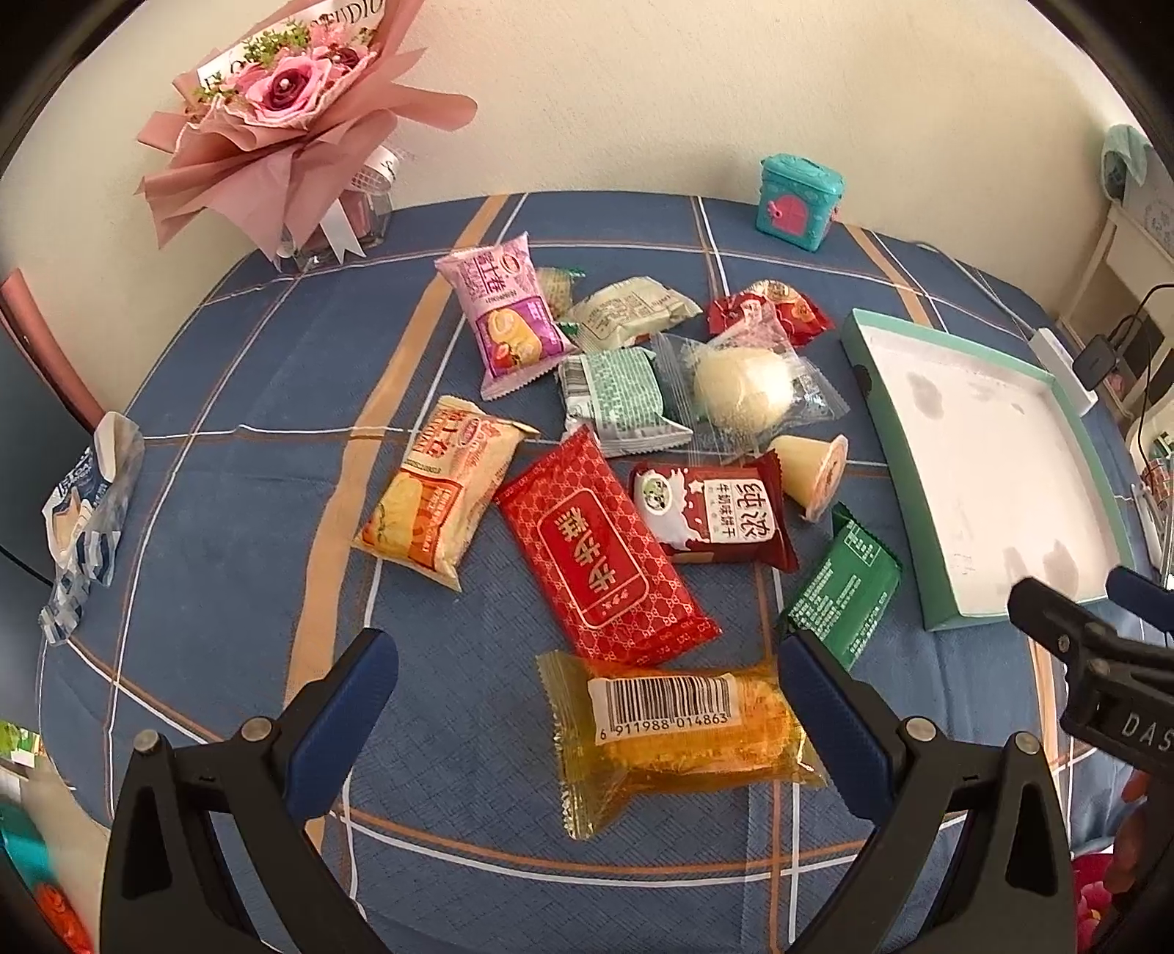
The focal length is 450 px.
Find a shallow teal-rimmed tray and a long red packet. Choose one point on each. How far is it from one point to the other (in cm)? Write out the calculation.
Shallow teal-rimmed tray: pixel (877, 412), depth ≈ 24.1 cm
Long red packet: pixel (606, 569), depth ≈ 18.6 cm
Offset across the image ≈ 19.8 cm
Depth offset = 24.1 - 18.6 = 5.5 cm
Distance = √(offset across the image² + depth offset²) = √(19.8² + 5.5²) = 20.5 cm
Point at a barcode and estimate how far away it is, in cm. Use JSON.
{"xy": [667, 702], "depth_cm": 13.8}
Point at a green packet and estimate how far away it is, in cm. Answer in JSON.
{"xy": [844, 588], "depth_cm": 17.2}
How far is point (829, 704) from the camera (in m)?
0.077
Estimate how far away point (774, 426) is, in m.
0.230
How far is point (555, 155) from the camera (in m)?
0.394
